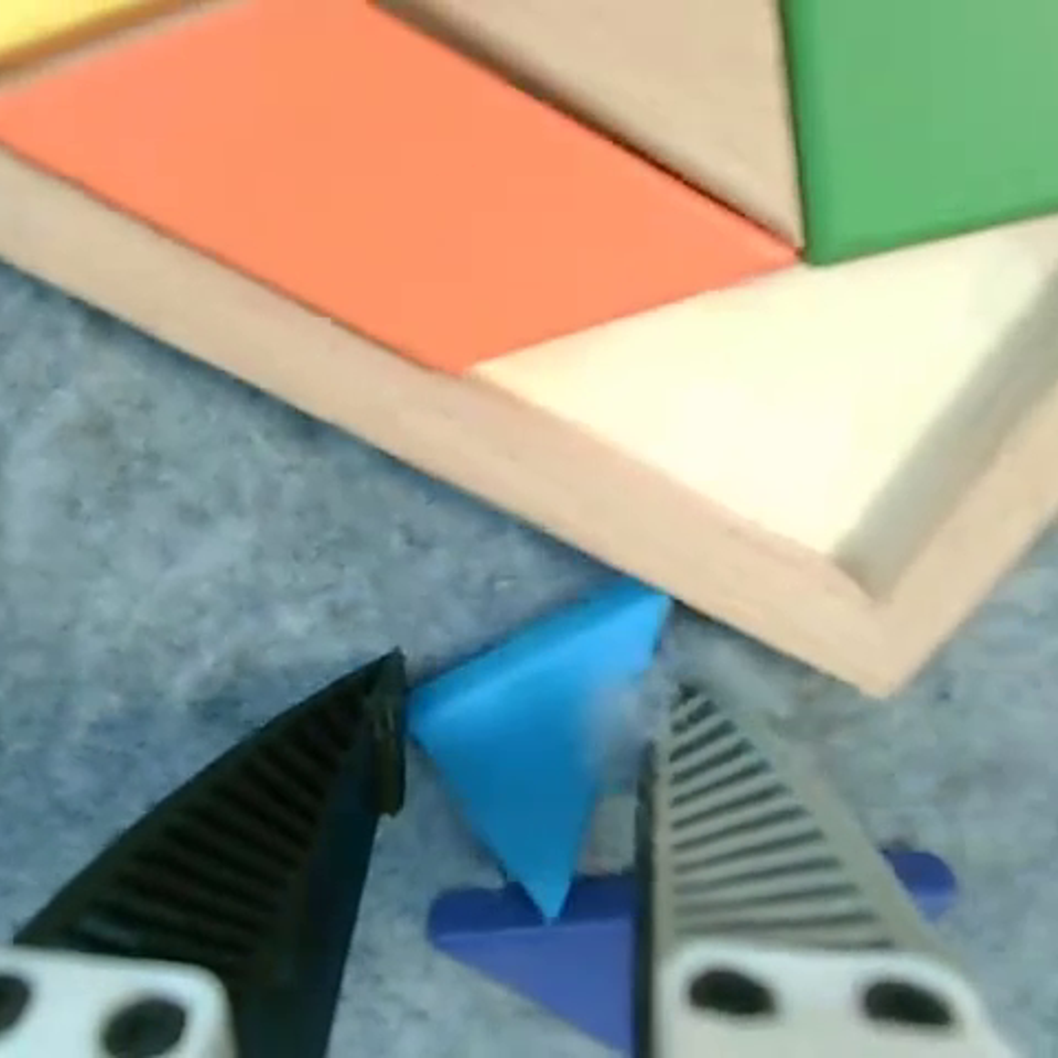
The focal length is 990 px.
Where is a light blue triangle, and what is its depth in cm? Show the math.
Location: (530, 739)
Edges: (420, 687), (597, 751)
Span in pixels = √((597 - 420)² + (751 - 687)²) = 188 px
Real span ≈ 2.1 cm
Depth = focal length × real span / span in pixels = 990 × 2.1 / 188 = 11.1 cm
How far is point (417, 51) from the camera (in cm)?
8.3
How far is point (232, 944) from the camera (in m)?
0.09
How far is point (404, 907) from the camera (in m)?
0.14
